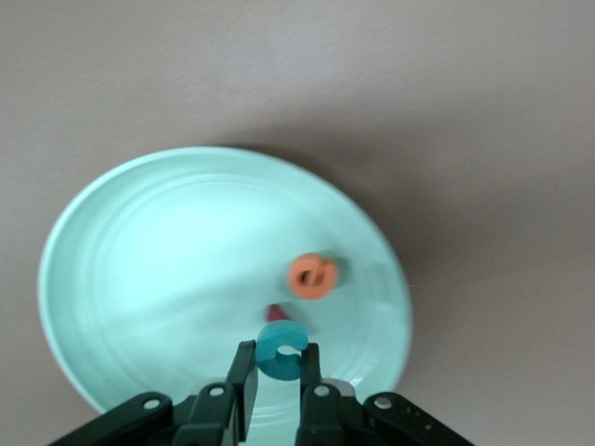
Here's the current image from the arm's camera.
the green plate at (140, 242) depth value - 7.8 inches
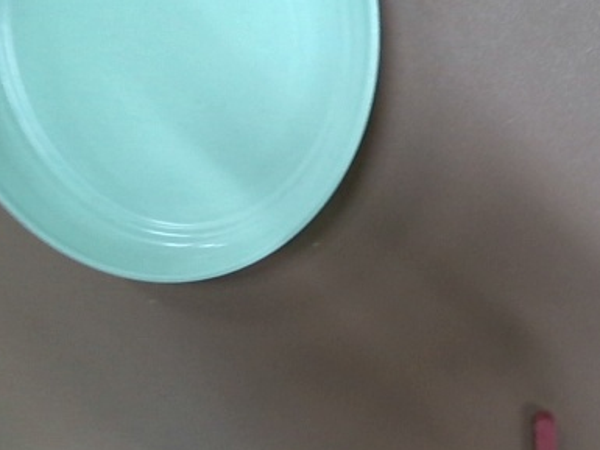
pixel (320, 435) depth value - 11.5 inches
